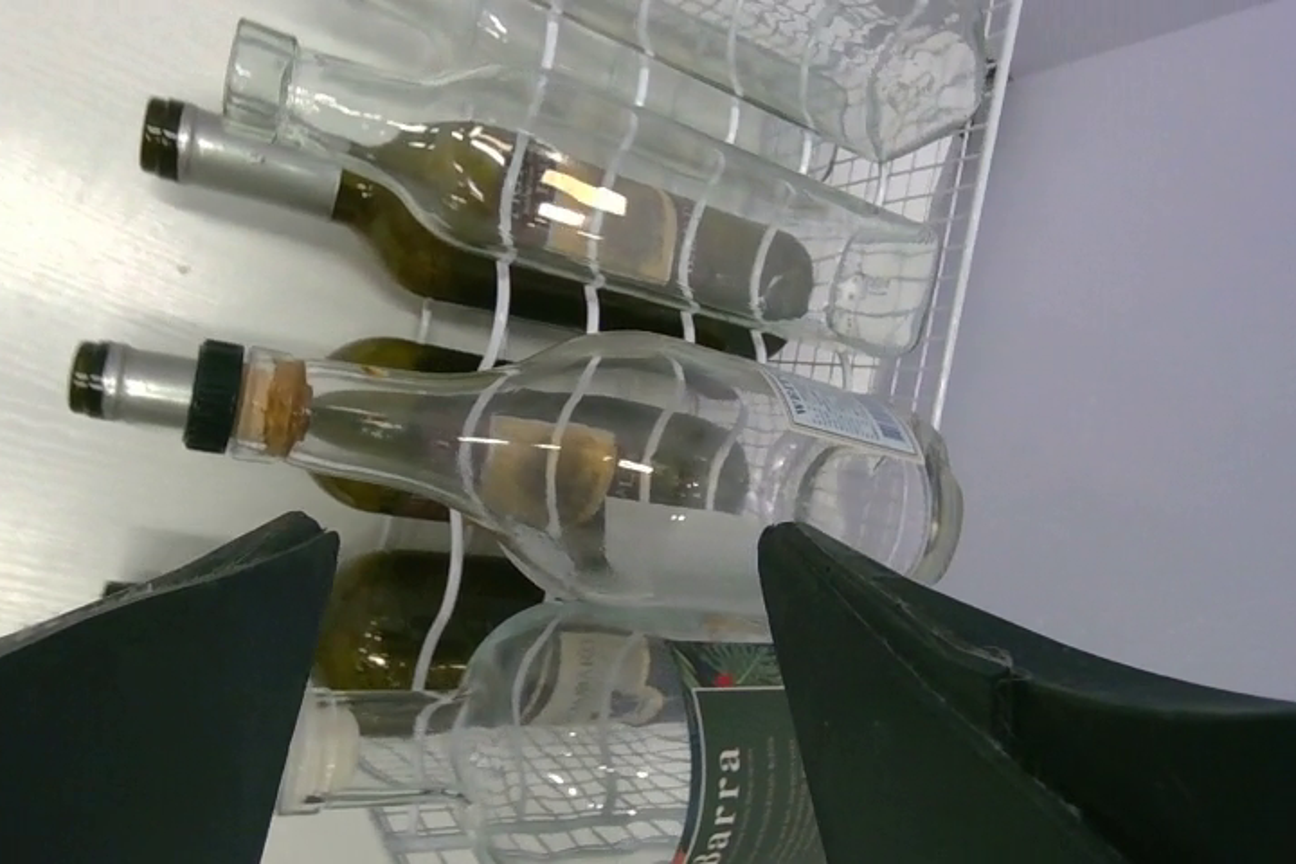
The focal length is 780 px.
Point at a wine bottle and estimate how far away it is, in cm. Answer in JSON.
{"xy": [629, 449], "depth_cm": 23.1}
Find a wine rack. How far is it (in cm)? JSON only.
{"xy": [926, 184], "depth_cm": 32.1}
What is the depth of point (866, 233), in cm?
32.6
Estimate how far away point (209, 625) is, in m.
0.10
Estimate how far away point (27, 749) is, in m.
0.06
